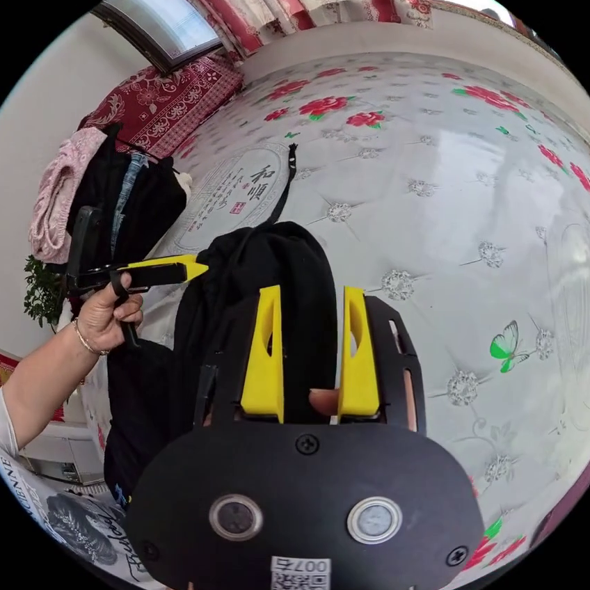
Which one's nearer, the spot at pixel (168, 177) or the spot at pixel (274, 220)?
(A) the spot at pixel (274, 220) (B) the spot at pixel (168, 177)
=> A
What's the distance to the spot at pixel (329, 196) from the camera position?
(A) 0.120m (B) 0.174m (C) 0.252m
=> C
how far away is the spot at pixel (412, 288) from the camera in this shot
(A) 0.083m (B) 0.173m
=> B
From the camera, how far is the spot at pixel (471, 341)?
(A) 0.084m (B) 0.033m (C) 0.134m (D) 0.053m
=> C
Tell me the distance from the camera to the spot at pixel (347, 200).
(A) 0.138m (B) 0.080m (C) 0.408m (D) 0.238m
=> D
Say the depth of the spot at pixel (436, 435).
(A) 0.120m (B) 0.034m (C) 0.064m
=> A
